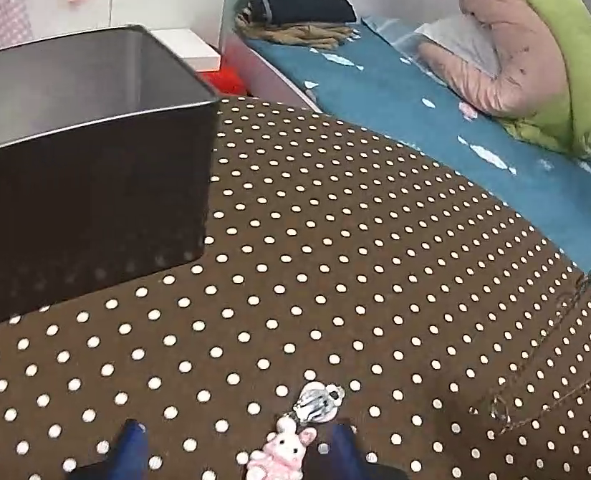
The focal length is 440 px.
Which is nearer in depth, the surface at [140, 379] or the surface at [467, 91]? Answer in a sentence. The surface at [140, 379] is nearer the lens.
What distance is the surface at [313, 173] from the camera at? Answer in a sentence. I'd say 237 millimetres.
At what distance from the camera does the surface at [84, 190] appear? Tell me briefly. Roughly 121 millimetres from the viewpoint.
Distance of the surface at [544, 57] from camera < 600 millimetres? (yes/no) no
Tell me the distance between the camera and the surface at [553, 256]. Answer in a sentence. The depth is 245 millimetres.
